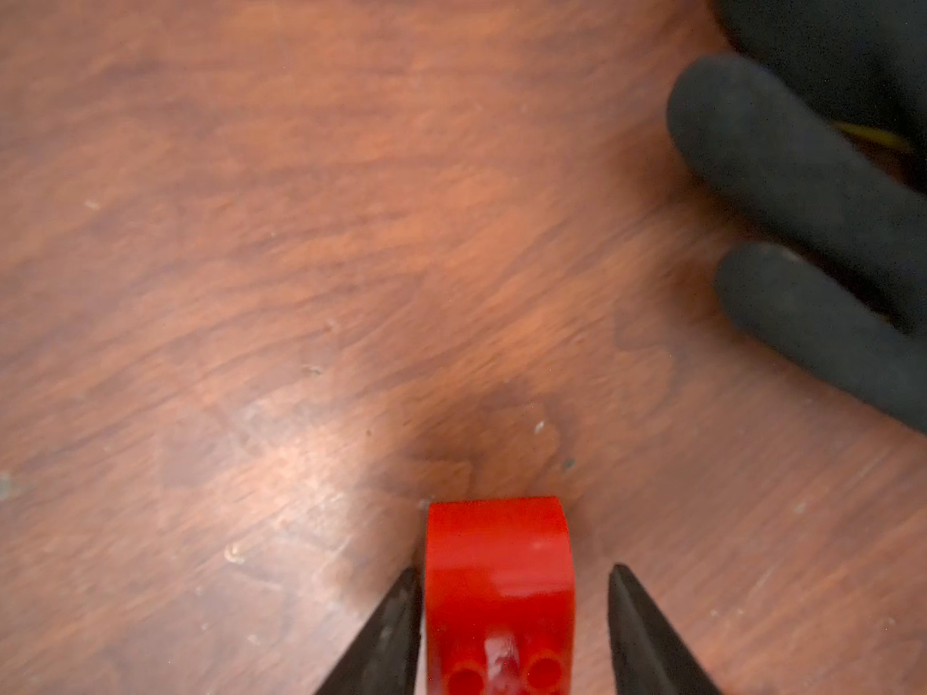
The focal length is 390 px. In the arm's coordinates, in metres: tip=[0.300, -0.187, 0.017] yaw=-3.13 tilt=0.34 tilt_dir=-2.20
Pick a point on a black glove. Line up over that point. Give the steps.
Black glove: at (904, 240)
Where the gripper would land: (519, 578)
Error right in the picture ≈ 0.075 m
Error up in the picture ≈ 0.074 m
Picture right, in the arm's axes = (cos(yaw), sin(yaw)) = (cos(-3.13), sin(-3.13)) = (-1.000, -0.012)
Picture up, in the arm's axes = (-sin(yaw), cos(yaw)) = (0.012, -1.000)
Move = error right × picture right + error up × picture up = 0.075 × (-1.000, -0.012) + 0.074 × (0.012, -1.000) = (-0.074, -0.075) m
Target = tip + move = (0.300, -0.187) + (-0.074, -0.075) = (0.226, -0.262) m
Length of the move = √((-0.074)² + (-0.075)²) = 0.105 m
Lined up to begin with (within 0.02 m)? 0.105 ≥ 0.02, so no
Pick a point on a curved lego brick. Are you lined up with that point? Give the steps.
Curved lego brick: at (495, 542)
Where the gripper would land: (519, 578)
Error right in the picture ≈ -0.007 m
Error up in the picture ≈ 0.017 m
Picture right, in the arm's axes = (cos(yaw), sin(yaw)) = (cos(-3.13), sin(-3.13)) = (-1.000, -0.012)
Picture up, in the arm's axes = (-sin(yaw), cos(yaw)) = (0.012, -1.000)
Move = error right × picture right + error up × picture up = -0.007 × (-1.000, -0.012) + 0.017 × (0.012, -1.000) = (0.007, -0.017) m
Target = tip + move = (0.300, -0.187) + (0.007, -0.017) = (0.307, -0.204) m
Length of the move = √(0.007² + (-0.017)²) = 0.018 m
Lined up (within 0.02 m)? 0.018 < 0.02, so yes
